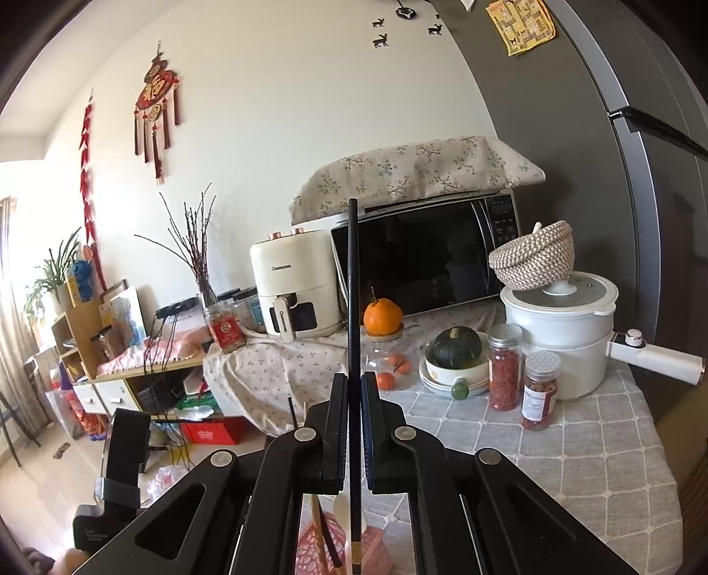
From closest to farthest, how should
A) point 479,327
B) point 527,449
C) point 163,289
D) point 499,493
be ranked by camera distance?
point 499,493, point 527,449, point 479,327, point 163,289

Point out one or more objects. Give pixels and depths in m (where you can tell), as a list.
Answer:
- dark green squash (456, 347): 0.485 m
- tall grey fridge (575, 133)
- black microwave (425, 261): 0.605 m
- woven basket (536, 257): 0.362 m
- cream air fryer (294, 283): 0.693 m
- white pot (562, 327): 0.319 m

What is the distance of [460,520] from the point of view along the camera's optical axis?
0.148 feet

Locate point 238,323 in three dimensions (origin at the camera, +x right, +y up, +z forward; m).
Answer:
(-0.367, -0.037, 0.796)

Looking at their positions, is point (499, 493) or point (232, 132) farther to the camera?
point (232, 132)

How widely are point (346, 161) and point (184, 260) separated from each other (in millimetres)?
791

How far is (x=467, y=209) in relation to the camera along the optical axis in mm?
554

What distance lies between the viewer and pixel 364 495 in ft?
1.08

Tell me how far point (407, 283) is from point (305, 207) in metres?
0.29

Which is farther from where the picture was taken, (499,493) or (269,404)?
(269,404)

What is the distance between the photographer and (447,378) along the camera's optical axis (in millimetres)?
466

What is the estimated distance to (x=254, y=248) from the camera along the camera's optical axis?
27.50 inches

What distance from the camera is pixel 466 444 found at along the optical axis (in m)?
0.37

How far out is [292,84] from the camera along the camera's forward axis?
2.422 ft

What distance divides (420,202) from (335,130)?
1.630ft

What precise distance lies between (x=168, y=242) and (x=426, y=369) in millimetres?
1116

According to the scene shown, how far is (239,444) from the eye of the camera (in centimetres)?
94.4

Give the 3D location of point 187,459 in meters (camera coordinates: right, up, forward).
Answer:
(-0.699, -0.614, 0.848)
